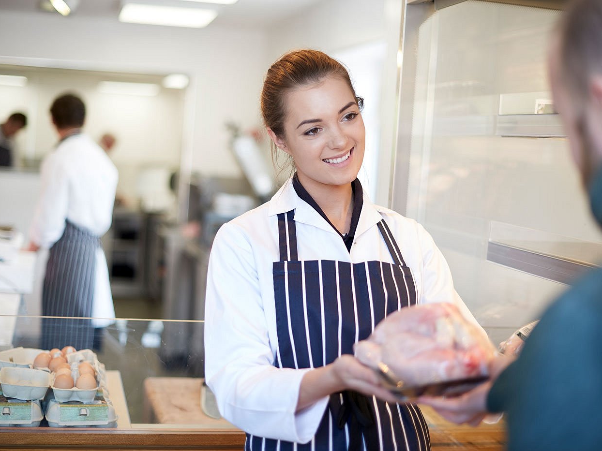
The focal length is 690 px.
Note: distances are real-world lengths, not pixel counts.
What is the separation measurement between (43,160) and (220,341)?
4493 mm

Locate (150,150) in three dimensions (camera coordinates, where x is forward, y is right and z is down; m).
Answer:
(5.60, -1.23, -0.62)

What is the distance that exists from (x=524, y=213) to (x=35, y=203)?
4148 millimetres

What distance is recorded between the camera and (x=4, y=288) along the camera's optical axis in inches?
102

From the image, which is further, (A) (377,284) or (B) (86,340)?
(B) (86,340)

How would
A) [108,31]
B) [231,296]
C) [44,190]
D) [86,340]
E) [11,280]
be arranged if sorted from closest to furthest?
[231,296]
[86,340]
[11,280]
[44,190]
[108,31]

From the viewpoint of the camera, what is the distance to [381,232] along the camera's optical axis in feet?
4.18

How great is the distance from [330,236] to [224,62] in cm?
426

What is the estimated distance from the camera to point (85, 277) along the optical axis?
3.41m

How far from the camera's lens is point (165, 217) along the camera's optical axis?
18.5 ft

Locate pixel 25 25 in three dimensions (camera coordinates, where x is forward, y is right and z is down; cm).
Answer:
(479, -193, -140)

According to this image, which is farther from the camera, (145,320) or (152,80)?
(152,80)

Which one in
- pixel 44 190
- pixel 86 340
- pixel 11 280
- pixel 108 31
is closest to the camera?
pixel 86 340

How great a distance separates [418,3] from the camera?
1.76 m

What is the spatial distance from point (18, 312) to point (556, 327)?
227 cm

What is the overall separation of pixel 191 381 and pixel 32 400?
0.53 m

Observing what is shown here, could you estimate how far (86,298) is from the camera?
136 inches

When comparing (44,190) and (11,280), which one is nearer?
(11,280)

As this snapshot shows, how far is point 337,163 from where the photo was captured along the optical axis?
1249mm

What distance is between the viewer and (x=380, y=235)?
127 cm

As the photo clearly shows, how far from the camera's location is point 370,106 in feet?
12.7

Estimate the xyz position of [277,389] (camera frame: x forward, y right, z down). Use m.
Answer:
(1.01, -0.04, 0.24)

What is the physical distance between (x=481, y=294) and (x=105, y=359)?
929 millimetres
